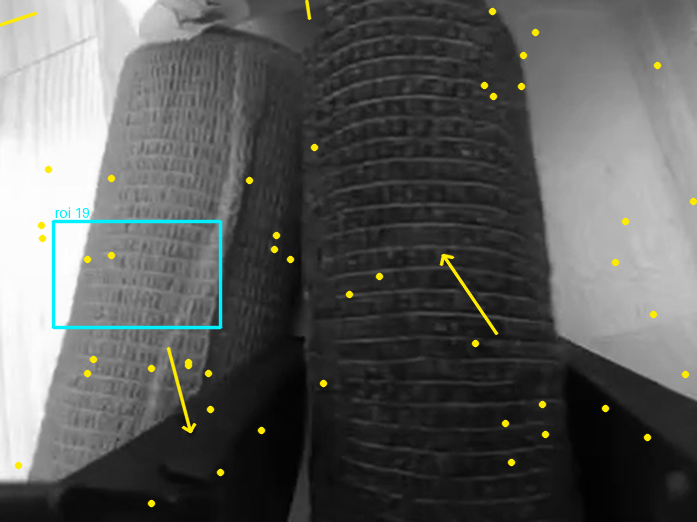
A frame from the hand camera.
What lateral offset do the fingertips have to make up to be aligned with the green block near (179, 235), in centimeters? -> I'd say 3.8 centimetres left.
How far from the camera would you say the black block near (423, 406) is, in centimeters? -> Close to 8.0 centimetres.
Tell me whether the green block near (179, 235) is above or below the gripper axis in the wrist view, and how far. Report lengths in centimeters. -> Moving 2.6 centimetres up aligns it.
